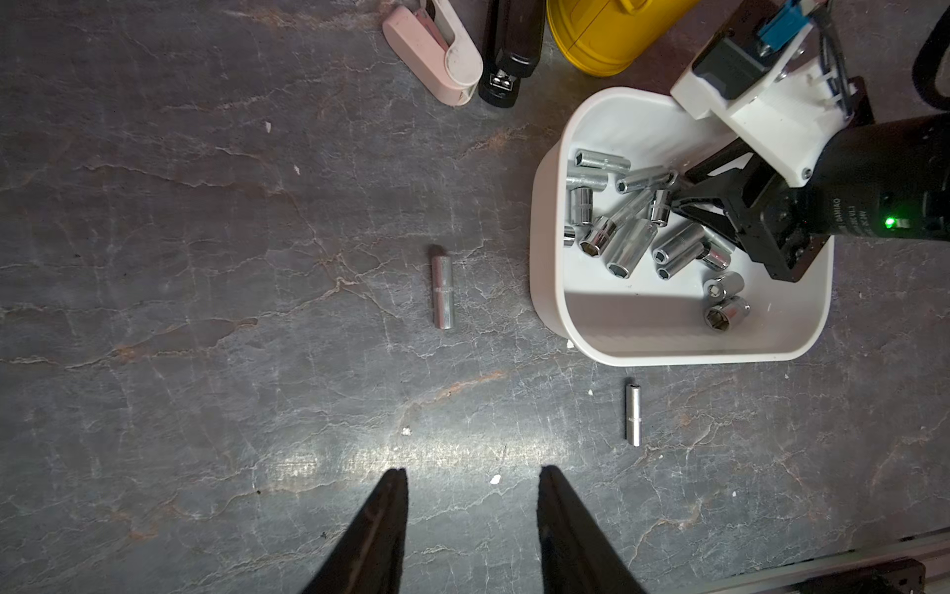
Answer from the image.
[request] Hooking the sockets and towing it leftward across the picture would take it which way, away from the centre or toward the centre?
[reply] toward the centre
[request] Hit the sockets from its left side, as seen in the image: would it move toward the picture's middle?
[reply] no
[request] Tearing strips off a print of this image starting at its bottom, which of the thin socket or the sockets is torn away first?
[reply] the thin socket
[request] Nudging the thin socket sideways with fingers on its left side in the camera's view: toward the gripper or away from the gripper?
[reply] away from the gripper
